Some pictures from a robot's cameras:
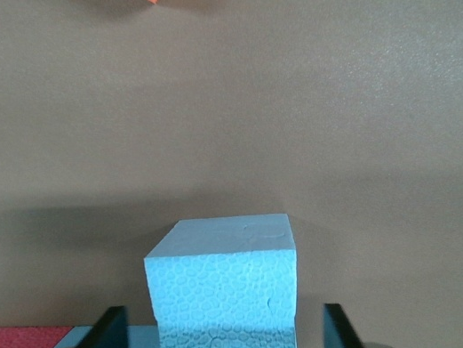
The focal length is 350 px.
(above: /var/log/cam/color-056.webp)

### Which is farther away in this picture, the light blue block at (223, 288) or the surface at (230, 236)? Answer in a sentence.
When the light blue block at (223, 288) and the surface at (230, 236) are compared by camera distance, the farther is the surface at (230, 236).

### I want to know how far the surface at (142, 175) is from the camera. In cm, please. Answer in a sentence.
The range from the camera to the surface at (142, 175) is 19.2 centimeters.

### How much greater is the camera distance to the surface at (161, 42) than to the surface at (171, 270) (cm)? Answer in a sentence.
Compared with the surface at (171, 270), the surface at (161, 42) is farther from the lens by 5.6 centimeters.

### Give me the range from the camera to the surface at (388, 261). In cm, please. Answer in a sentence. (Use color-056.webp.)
The distance between the lens and the surface at (388, 261) is 18.5 centimeters.

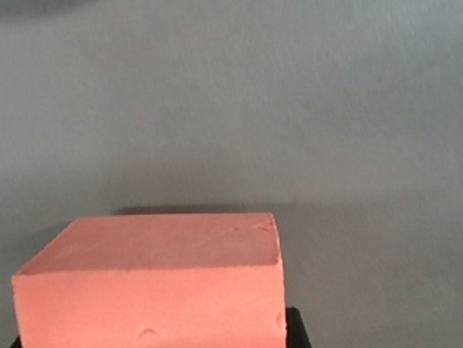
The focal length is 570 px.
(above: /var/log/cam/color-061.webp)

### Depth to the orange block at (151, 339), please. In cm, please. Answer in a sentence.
From the viewpoint of this photo, the orange block at (151, 339) is 12.6 centimeters away.

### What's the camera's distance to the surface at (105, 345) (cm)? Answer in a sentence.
By my estimate, the surface at (105, 345) is 12.6 centimeters from the camera.

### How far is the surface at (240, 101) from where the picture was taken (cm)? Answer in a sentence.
The surface at (240, 101) has a depth from the camera of 19.6 centimeters.

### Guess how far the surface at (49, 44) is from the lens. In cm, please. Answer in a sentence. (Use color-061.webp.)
In camera coordinates, the surface at (49, 44) has a depth of 19.3 centimeters.

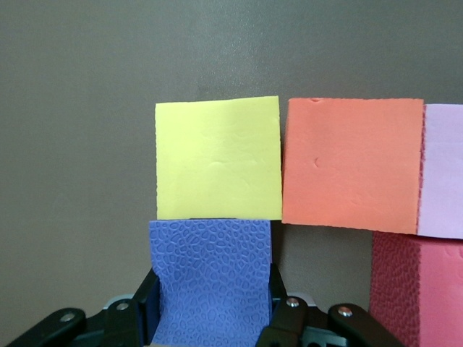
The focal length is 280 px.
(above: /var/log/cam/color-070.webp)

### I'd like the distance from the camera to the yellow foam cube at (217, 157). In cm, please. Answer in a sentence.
Measured from the camera, the yellow foam cube at (217, 157) is 13.6 centimeters away.

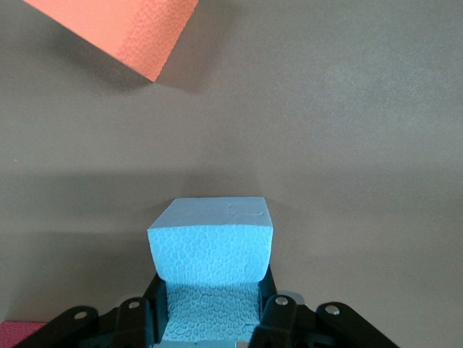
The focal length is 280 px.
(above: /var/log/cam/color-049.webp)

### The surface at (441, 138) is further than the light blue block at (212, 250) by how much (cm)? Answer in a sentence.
The distance from the camera to the surface at (441, 138) exceeds that to the light blue block at (212, 250) by 5.5 centimeters.

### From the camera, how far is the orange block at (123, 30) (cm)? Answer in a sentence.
The distance between the lens and the orange block at (123, 30) is 12.4 centimeters.

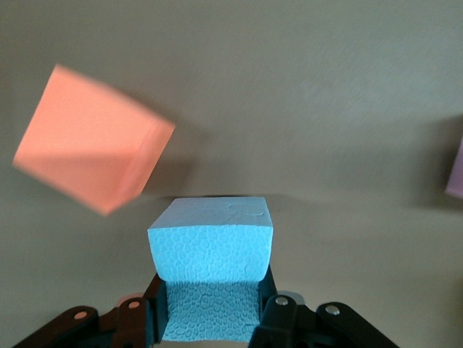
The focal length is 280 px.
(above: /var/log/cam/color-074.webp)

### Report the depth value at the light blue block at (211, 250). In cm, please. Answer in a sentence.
The depth of the light blue block at (211, 250) is 12.7 centimeters.

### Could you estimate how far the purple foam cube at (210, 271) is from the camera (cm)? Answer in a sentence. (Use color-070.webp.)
The depth of the purple foam cube at (210, 271) is 13.2 centimeters.

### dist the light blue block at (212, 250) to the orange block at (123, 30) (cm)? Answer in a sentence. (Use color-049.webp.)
The Euclidean distance from the light blue block at (212, 250) to the orange block at (123, 30) measures 10.6 centimeters.

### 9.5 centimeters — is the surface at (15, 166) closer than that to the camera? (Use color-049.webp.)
No.

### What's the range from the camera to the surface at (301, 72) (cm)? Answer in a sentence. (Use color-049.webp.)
The surface at (301, 72) appears at a camera distance of 18.0 centimeters.

